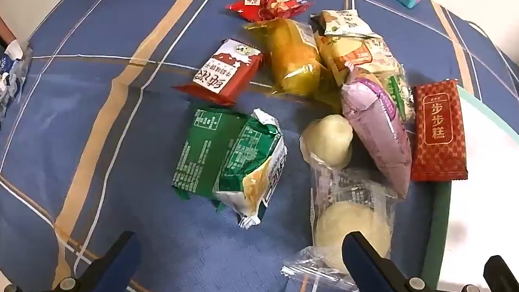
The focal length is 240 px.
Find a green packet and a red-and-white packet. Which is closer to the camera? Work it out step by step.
Green packet: at (251, 169), depth ≈ 13.5 cm
Red-and-white packet: at (439, 159), depth ≈ 15.9 cm
Compare the depths: 13.5 < 15.9
Answer: green packet
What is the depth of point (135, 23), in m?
0.265
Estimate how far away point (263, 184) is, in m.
0.147
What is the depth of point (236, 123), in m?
0.181
